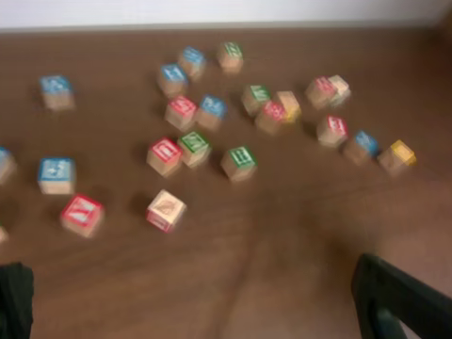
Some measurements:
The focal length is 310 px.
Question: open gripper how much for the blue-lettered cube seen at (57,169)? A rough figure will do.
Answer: about 4 cm

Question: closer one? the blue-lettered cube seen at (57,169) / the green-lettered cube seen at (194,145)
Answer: the blue-lettered cube

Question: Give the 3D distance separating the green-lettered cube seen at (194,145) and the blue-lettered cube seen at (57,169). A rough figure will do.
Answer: about 17 cm

